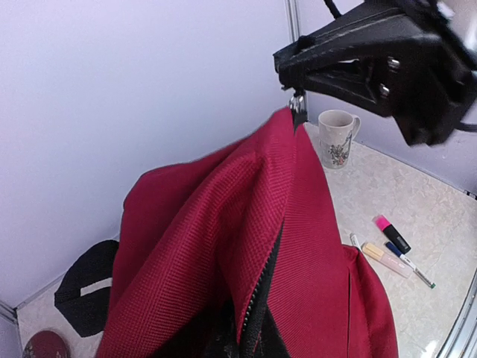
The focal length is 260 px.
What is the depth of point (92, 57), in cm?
44.9
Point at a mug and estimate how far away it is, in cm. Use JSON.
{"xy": [345, 130], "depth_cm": 60.1}
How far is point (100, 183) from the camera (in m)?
0.58
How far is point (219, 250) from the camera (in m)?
0.09
